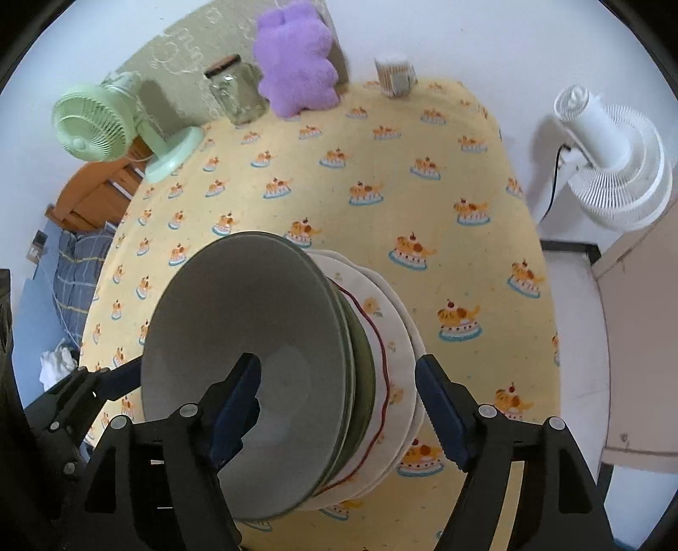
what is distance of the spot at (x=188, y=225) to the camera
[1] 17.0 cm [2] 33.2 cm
[2]
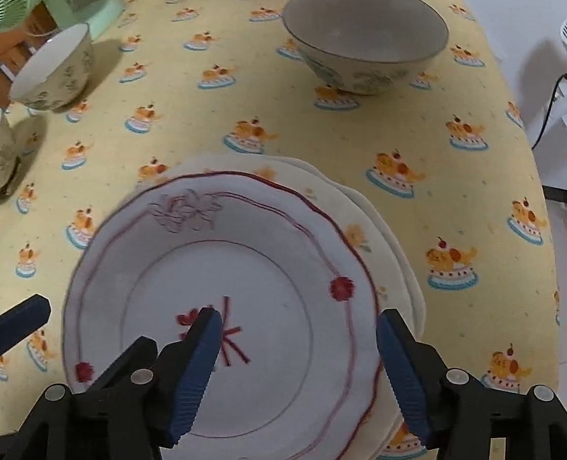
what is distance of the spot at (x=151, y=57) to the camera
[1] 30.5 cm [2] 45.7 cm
[1]
